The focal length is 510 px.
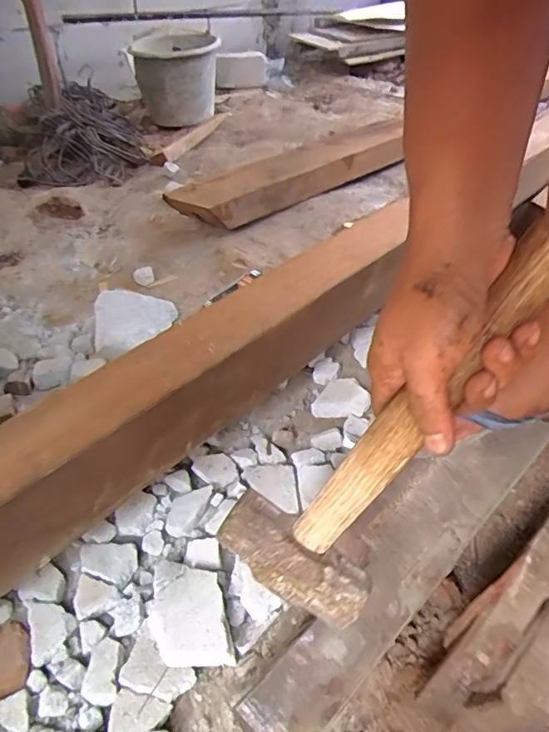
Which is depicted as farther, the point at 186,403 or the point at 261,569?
the point at 186,403

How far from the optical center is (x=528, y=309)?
10.40 inches

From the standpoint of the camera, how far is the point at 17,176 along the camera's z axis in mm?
1303

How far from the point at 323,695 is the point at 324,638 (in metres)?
0.04

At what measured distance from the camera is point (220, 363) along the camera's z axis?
0.46 metres

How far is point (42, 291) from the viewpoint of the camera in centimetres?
91.6

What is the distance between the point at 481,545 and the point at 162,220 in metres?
0.87

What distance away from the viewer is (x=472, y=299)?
247 millimetres

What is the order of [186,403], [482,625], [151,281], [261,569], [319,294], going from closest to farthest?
[261,569] < [482,625] < [186,403] < [319,294] < [151,281]

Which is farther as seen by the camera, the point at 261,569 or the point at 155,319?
the point at 155,319

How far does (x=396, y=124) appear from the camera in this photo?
1.25 m

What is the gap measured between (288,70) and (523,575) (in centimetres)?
228.6

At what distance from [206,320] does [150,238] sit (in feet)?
2.01

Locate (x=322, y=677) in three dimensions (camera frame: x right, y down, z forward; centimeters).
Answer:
(3.8, 24.9, 40.6)

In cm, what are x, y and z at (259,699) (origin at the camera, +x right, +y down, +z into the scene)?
(-1.2, 25.9, 39.4)

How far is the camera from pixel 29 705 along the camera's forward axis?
429mm

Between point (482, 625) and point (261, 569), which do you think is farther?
point (482, 625)

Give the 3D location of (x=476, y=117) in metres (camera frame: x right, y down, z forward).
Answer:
(0.097, -0.120, 0.245)

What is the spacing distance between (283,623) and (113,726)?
163mm

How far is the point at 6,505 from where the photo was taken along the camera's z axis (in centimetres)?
35.4

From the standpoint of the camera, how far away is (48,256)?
3.244 ft

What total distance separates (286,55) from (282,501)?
7.556 feet

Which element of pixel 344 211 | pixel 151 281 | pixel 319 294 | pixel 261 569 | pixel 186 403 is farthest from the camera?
pixel 344 211
